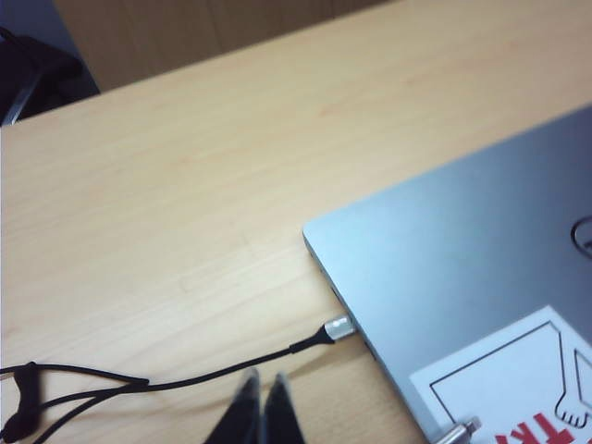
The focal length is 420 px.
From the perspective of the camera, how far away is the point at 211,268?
1.051ft

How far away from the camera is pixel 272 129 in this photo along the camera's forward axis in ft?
1.453

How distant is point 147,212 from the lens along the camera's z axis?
0.379 metres

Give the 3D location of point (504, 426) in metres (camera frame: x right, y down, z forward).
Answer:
(0.094, 0.096, 0.198)

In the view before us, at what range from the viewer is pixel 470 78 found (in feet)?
1.490

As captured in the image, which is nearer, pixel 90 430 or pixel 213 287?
pixel 90 430

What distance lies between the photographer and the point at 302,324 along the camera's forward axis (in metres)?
0.275

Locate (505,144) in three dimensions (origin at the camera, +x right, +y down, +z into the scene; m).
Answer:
(0.161, -0.063, 0.337)

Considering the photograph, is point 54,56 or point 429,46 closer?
point 429,46

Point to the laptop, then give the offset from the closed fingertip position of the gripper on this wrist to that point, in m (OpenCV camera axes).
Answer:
[481,277], offset (0.117, -0.005, 0.160)

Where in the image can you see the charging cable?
[185,379]

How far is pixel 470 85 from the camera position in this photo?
444mm

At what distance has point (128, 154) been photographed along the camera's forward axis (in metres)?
0.451

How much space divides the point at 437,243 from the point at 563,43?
0.358 meters

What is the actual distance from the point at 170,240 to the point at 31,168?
0.746 feet

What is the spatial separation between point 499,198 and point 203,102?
0.356 metres

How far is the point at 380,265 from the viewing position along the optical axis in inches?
10.71

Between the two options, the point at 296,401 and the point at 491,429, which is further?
the point at 296,401

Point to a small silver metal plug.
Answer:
(339, 327)

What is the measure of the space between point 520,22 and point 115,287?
1.808 ft
